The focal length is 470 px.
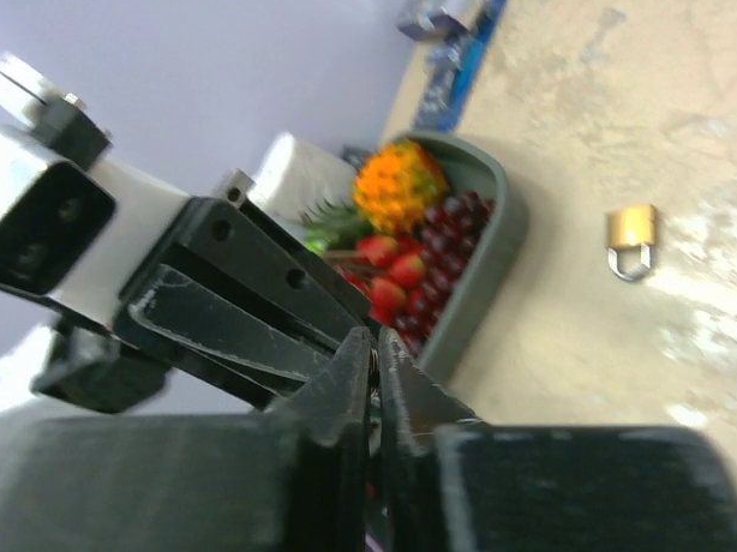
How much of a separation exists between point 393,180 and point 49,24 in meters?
0.438

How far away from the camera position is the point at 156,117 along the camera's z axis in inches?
24.58

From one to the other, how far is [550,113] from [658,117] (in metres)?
0.115

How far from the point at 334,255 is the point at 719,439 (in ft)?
1.327

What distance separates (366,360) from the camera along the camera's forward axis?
0.113 meters

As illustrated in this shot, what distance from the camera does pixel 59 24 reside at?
0.556 metres

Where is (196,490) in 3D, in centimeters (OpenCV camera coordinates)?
(-1.1, 1.4, 3.1)

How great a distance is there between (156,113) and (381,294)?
0.389m

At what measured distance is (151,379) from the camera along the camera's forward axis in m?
0.282

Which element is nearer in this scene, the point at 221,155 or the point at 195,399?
the point at 221,155

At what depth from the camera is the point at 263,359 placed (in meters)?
0.172

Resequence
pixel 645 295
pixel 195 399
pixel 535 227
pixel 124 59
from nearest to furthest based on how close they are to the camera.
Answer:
pixel 645 295 → pixel 535 227 → pixel 124 59 → pixel 195 399

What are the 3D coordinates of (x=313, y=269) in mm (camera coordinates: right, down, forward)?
(-24, -3, 212)

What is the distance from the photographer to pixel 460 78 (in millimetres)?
607

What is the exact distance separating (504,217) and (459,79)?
277mm

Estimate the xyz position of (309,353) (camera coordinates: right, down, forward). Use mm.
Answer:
(-22, 28, 174)

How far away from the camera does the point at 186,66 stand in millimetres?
625

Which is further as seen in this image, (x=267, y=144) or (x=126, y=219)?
(x=267, y=144)

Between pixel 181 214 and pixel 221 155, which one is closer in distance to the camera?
pixel 181 214

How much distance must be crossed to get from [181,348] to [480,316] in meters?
0.340

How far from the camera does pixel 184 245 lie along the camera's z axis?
0.544ft

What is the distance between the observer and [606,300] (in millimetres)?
377

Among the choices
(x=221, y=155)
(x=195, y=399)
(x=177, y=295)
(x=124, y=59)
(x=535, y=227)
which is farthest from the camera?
(x=195, y=399)
